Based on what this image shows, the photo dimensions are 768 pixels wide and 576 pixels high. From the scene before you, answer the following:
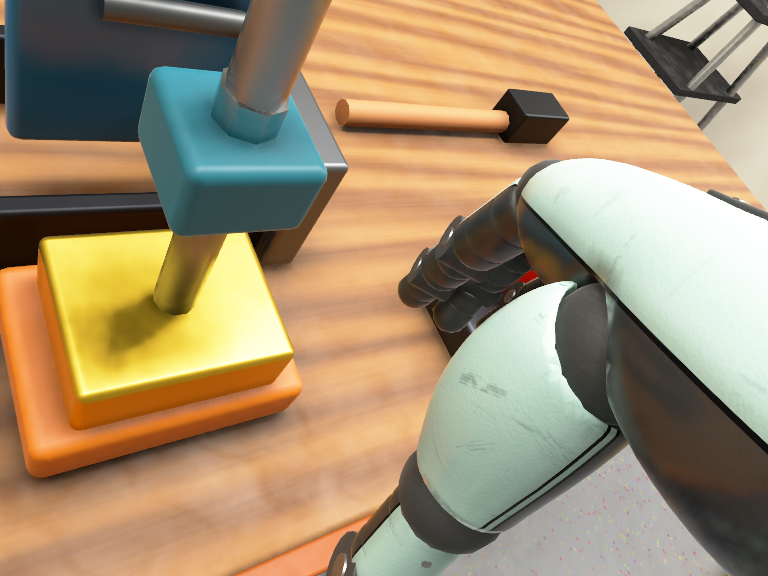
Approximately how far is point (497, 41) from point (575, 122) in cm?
17.9

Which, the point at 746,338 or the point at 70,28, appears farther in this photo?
the point at 70,28

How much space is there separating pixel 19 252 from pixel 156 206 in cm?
8.5

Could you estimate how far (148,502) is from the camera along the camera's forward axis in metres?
0.343

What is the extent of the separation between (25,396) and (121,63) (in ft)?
0.664

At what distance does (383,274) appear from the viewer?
0.532m

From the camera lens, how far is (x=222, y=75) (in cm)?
21.8

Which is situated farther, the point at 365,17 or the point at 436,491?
the point at 365,17

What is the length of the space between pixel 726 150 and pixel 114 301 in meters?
3.490

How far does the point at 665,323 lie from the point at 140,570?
33.8 centimetres

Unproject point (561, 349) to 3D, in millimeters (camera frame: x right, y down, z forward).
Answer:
(26, 9, 88)

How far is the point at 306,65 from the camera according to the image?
25.63 inches

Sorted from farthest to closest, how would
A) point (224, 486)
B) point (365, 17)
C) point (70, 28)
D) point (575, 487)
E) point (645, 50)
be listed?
point (645, 50)
point (575, 487)
point (365, 17)
point (224, 486)
point (70, 28)

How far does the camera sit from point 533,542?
58.16 inches

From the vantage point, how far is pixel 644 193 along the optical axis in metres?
0.095

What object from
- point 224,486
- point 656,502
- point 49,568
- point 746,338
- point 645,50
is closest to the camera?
point 746,338

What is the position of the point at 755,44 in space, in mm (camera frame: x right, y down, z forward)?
(1863, -1221, 2941)

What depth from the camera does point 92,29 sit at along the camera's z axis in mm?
332

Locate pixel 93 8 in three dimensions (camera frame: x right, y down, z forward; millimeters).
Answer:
(-159, -153, 322)

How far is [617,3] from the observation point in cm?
347.9

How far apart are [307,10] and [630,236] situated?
0.143 metres

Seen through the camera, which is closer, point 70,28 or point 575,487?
point 70,28

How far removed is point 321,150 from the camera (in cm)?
39.7
